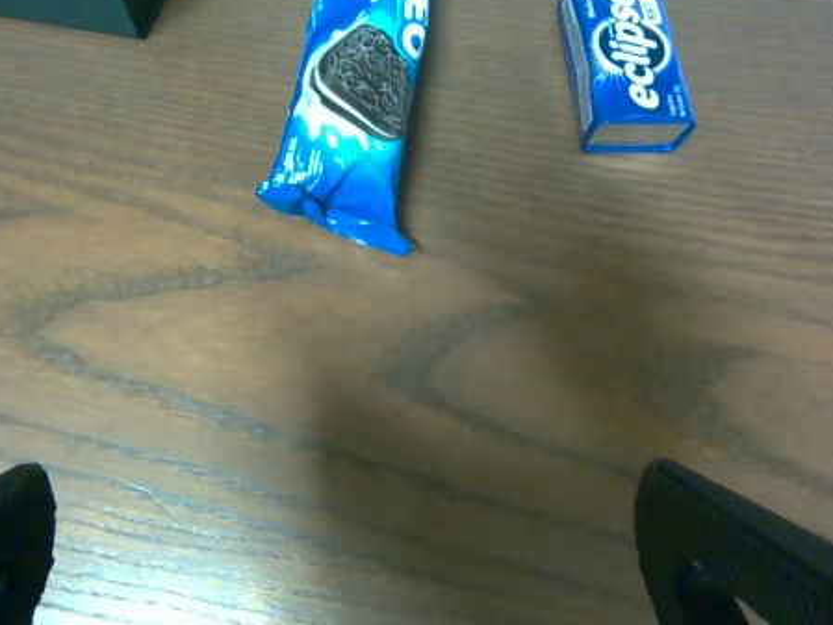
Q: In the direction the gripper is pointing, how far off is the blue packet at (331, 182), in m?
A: 0.121
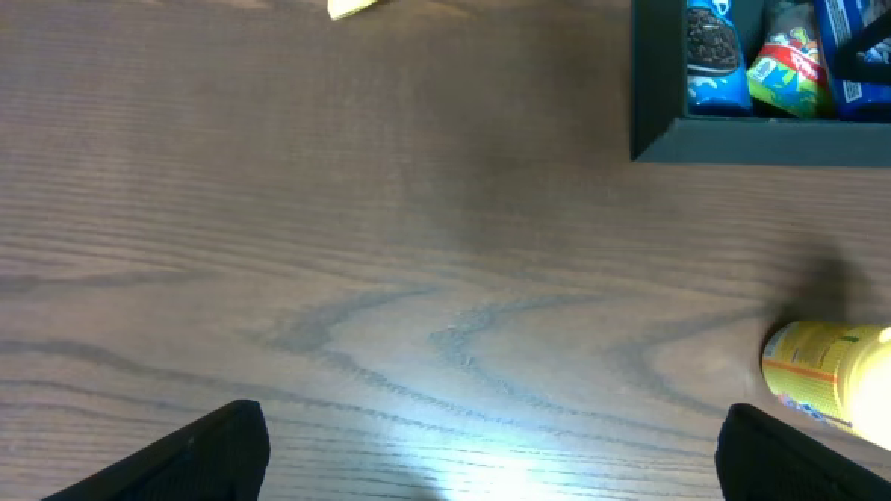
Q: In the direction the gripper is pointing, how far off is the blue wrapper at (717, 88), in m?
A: 0.201
